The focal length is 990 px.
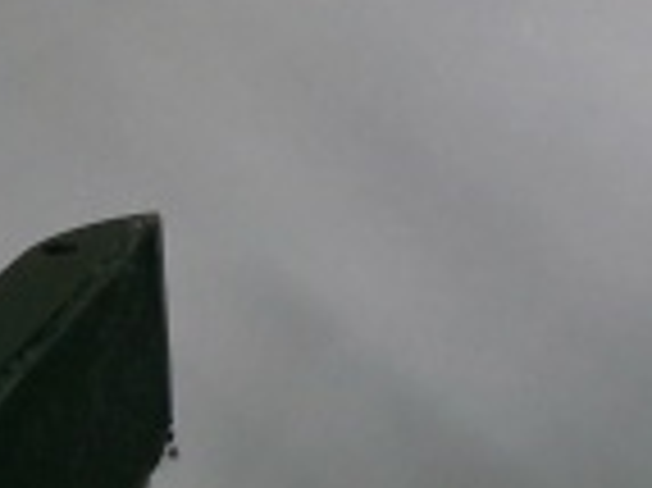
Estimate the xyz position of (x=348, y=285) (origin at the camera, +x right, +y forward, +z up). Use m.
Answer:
(0.004, 0.149, -0.006)

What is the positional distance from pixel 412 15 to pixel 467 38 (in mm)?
11

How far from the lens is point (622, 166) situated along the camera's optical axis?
15.2 centimetres

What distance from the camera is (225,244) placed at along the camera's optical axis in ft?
0.505

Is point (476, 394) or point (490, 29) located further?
point (490, 29)

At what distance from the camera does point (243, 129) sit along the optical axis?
6.38 inches

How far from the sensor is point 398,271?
149mm

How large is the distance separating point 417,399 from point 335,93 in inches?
2.08

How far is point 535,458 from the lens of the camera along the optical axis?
5.34 inches

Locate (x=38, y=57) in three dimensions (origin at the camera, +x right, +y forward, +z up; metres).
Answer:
(-0.048, 0.172, 0.032)

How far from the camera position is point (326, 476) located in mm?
138

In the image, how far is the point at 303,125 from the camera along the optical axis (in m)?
0.161

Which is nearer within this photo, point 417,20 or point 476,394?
point 476,394

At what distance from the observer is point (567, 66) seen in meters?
0.160

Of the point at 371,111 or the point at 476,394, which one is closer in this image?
the point at 476,394

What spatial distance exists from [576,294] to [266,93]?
0.060 metres

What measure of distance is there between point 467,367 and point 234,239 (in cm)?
4.1

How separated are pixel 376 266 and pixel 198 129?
0.124 feet

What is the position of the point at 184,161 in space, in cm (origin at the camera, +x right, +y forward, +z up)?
(-2.2, 16.1, 1.3)

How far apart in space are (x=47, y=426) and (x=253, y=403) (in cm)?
6.8

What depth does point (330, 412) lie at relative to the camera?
142 millimetres
